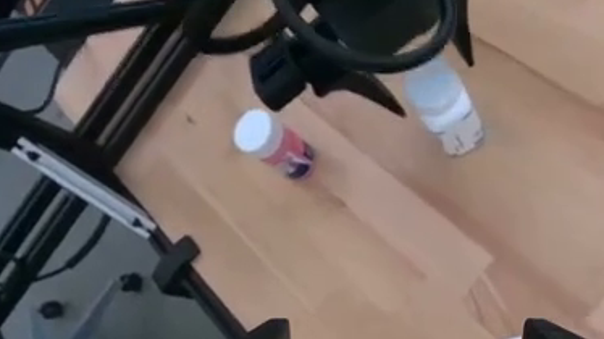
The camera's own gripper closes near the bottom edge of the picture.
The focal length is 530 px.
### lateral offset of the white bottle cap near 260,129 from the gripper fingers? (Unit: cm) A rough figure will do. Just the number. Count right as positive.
-9

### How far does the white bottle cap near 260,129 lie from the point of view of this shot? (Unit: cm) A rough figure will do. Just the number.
43

